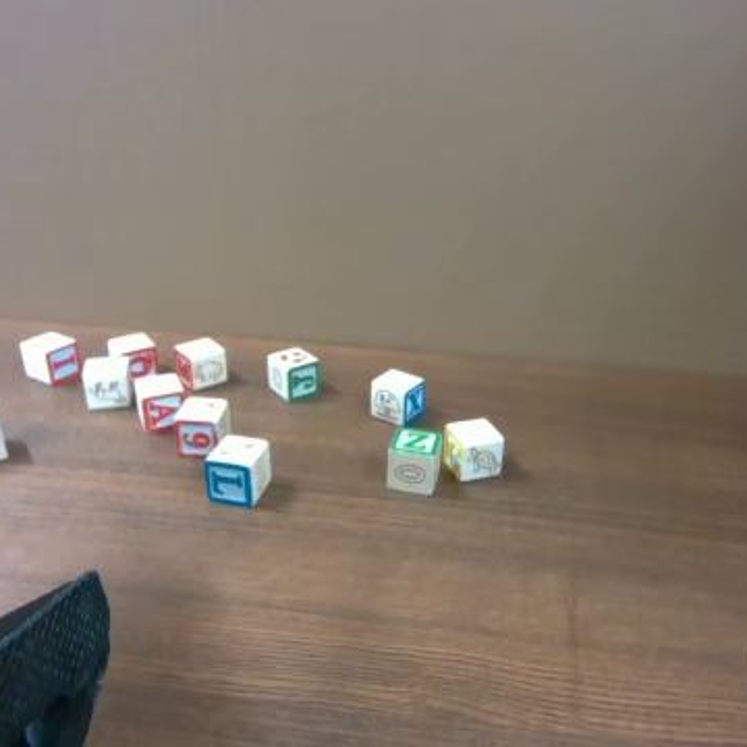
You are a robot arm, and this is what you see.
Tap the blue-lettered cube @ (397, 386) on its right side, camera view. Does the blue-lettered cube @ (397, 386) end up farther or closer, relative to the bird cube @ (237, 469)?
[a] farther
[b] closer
b
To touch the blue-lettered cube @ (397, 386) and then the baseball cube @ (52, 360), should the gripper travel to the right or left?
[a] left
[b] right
a
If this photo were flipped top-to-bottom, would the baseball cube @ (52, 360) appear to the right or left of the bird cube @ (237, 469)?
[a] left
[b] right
a
